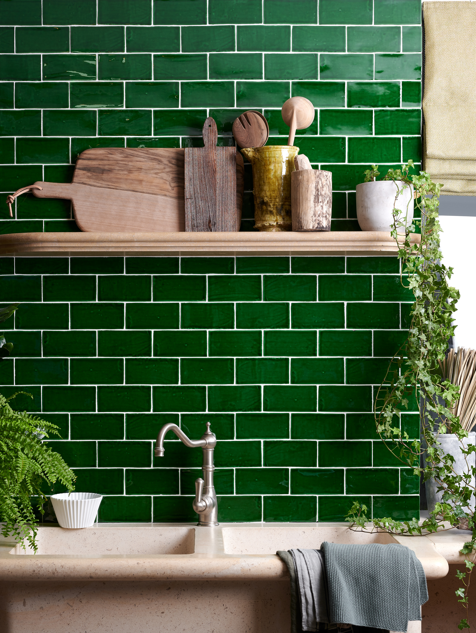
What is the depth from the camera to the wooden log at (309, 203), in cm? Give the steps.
Edge pixels: (311, 169), (311, 231)
Actual size across the view ≈ 17.5 cm
Size in pixels = 231 − 169 = 62 px
Focal length ≈ 560 px
Distance = focal length × actual size / size in pixels = 560 × 17.5 / 62 = 158.1 cm
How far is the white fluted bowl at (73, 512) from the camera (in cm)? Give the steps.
Edge pixels: (50, 498), (102, 498)
Actual size across the view ≈ 15.3 cm
Size in pixels = 102 − 50 = 52 px
Distance = focal length × actual size / size in pixels = 560 × 15.3 / 52 = 164.8 cm
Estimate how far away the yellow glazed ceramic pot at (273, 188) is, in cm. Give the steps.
Edge pixels: (270, 145), (270, 231)
Actual size across the view ≈ 25.6 cm
Size in pixels = 231 − 145 = 86 px
Distance = focal length × actual size / size in pixels = 560 × 25.6 / 86 = 166.7 cm
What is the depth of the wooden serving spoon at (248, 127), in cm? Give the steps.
Edge pixels: (250, 110), (250, 147)
Actual size across the view ≈ 11.3 cm
Size in pixels = 147 − 110 = 37 px
Distance = focal length × actual size / size in pixels = 560 × 11.3 / 37 = 171.0 cm
